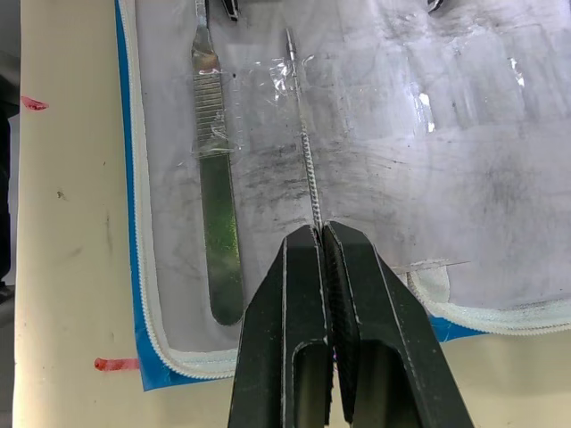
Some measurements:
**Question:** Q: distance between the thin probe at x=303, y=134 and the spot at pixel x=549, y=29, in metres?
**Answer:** Around 0.103 m

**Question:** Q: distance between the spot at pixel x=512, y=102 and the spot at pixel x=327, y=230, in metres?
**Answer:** Around 0.086 m

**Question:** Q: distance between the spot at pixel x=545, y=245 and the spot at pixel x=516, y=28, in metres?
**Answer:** Around 0.082 m

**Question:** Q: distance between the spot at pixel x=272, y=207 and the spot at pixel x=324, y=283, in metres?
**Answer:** Around 0.048 m

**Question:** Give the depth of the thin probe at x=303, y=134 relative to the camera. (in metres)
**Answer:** Around 0.118 m

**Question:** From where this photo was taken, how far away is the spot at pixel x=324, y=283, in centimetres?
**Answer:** Around 6.9 cm

